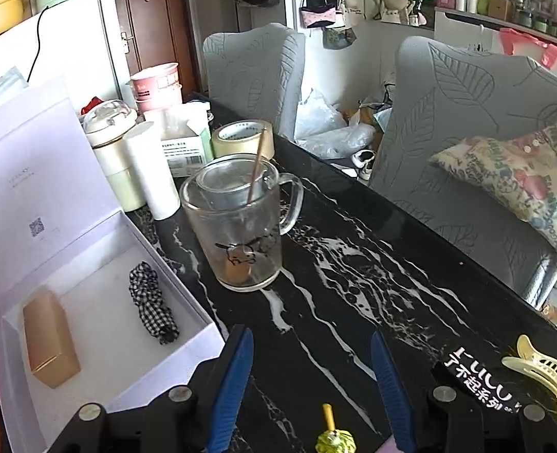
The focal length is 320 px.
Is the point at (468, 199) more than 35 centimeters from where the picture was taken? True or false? true
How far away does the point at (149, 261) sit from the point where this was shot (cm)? 33.5 centimeters
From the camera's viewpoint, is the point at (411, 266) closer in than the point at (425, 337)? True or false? false
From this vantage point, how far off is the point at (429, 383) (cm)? 7.3 centimeters
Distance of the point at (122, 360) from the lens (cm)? 25.9 centimeters
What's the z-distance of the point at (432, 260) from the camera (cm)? 31.4 centimeters
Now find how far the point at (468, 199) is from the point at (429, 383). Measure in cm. 45.9 centimeters
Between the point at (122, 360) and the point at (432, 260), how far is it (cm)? 34.0 centimeters
